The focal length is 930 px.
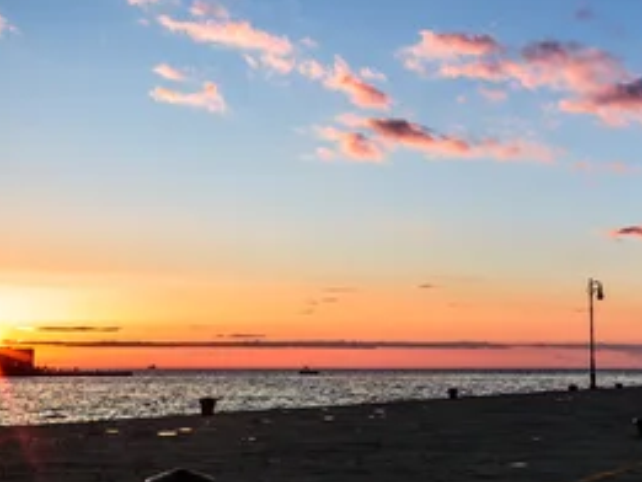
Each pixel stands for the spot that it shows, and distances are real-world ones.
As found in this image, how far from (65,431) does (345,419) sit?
30.7ft

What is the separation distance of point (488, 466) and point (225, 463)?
450 centimetres

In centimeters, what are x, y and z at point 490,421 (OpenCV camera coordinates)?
(527, 563, 2853)

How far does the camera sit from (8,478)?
564 inches

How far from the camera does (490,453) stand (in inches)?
694

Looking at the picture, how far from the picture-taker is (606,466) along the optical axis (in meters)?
14.6

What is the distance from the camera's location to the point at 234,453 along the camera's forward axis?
18233 mm

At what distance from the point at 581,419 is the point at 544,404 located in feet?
38.6

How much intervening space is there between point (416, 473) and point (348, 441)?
7007mm

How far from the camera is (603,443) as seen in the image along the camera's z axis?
19.3 m

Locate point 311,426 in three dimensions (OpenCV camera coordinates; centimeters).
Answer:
(-22, 530, 2681)

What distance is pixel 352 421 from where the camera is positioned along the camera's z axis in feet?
95.9

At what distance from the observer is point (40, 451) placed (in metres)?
19.3

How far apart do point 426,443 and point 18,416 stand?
60457 millimetres

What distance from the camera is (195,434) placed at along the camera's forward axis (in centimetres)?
2413

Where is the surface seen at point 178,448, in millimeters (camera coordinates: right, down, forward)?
(-2855, 4275, 19710)

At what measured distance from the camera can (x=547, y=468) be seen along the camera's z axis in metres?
14.6

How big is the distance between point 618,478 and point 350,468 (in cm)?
439
